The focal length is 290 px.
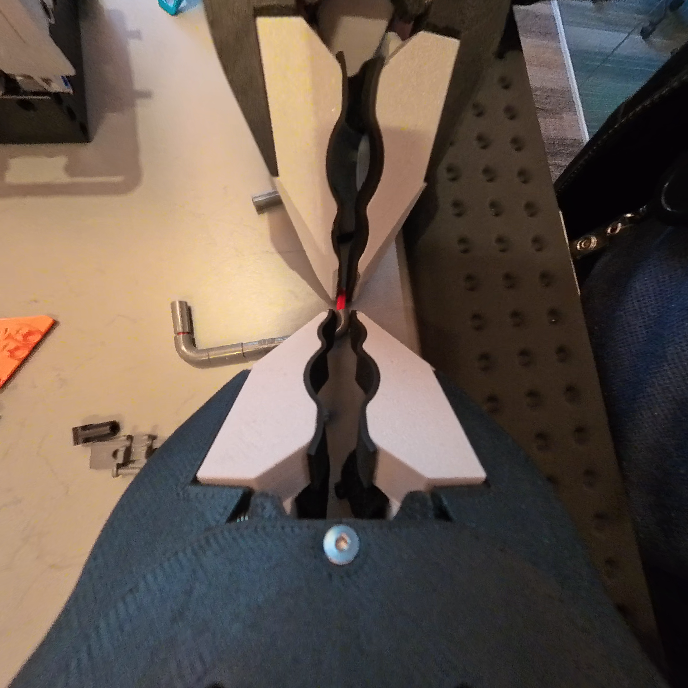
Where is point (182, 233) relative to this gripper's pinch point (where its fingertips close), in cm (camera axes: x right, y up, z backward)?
(-8.6, 4.3, -0.2)

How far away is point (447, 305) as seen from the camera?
0.15 m

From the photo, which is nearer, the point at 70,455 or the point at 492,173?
the point at 70,455

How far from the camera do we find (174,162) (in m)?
0.16

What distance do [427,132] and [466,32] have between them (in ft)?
0.09

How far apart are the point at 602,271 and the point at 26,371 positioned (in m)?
0.30

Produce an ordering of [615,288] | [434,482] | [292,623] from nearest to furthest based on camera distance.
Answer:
[292,623] → [434,482] → [615,288]

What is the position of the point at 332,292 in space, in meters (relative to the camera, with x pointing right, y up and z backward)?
(-0.006, 0.026, -0.147)

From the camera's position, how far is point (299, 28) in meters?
0.09

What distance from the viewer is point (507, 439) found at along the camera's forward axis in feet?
0.24

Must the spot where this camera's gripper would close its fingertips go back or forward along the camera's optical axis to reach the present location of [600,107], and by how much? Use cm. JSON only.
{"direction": "forward", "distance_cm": 141.4}

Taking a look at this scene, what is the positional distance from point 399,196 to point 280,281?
0.247ft

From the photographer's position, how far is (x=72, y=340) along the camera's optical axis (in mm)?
137

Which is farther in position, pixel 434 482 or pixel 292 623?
pixel 434 482

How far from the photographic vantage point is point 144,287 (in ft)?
0.48

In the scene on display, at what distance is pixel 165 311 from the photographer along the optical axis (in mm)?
146

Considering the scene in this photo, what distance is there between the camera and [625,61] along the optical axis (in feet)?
5.39

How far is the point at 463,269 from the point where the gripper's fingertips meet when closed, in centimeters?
7.0

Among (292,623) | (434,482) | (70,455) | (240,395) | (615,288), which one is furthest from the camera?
(615,288)

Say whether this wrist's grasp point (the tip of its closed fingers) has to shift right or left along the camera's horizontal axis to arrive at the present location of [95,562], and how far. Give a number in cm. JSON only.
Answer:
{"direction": "left", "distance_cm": 4.4}

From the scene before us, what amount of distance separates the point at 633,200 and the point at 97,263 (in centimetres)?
28.1

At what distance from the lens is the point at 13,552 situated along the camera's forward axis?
121 millimetres

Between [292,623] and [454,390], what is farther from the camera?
[454,390]

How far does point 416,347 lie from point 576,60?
8.050 ft

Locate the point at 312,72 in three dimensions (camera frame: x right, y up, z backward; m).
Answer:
(-0.010, 0.086, -0.091)

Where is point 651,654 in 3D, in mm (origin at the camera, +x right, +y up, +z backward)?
(150, -151, -140)

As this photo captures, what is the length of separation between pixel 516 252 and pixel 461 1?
0.11m
